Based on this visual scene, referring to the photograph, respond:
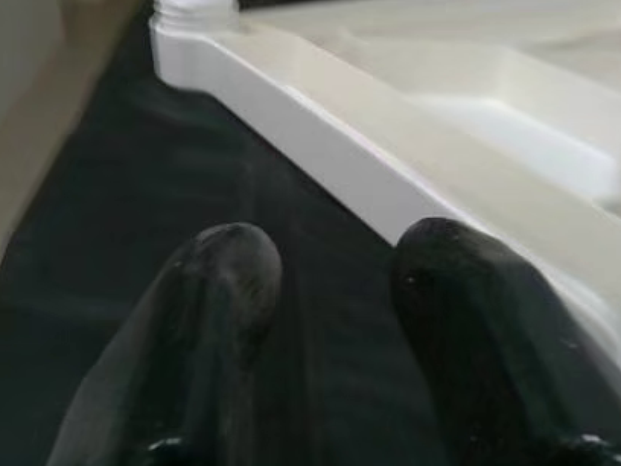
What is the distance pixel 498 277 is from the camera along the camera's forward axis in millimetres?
75

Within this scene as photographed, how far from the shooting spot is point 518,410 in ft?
0.213

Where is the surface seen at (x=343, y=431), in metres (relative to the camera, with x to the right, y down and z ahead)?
(0.010, 0.061, 0.192)

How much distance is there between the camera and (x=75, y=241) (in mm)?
263

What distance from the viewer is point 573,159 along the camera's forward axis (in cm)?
33.4

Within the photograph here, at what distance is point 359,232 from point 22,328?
144 millimetres

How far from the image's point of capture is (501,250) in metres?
0.083

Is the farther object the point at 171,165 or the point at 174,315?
the point at 171,165

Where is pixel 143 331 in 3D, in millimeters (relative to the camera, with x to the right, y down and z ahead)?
(-19, 11, 69)

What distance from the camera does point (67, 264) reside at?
250mm

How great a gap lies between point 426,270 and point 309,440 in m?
0.119

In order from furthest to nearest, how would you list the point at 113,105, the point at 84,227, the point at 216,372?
the point at 113,105 > the point at 84,227 > the point at 216,372

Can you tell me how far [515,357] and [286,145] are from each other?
10.34 inches

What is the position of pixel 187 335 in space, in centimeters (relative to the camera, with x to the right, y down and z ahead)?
(-1.3, 1.1, 6.7)

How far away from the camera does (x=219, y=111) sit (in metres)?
0.370

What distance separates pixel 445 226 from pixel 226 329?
4.0cm

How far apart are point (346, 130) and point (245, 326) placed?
0.206 meters

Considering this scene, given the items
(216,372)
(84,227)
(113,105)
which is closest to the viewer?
(216,372)

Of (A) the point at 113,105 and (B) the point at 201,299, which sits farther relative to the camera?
(A) the point at 113,105

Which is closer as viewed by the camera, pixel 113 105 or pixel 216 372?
pixel 216 372

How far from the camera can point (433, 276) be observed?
0.278 ft

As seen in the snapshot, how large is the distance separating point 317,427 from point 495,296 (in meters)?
0.134

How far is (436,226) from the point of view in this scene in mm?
97
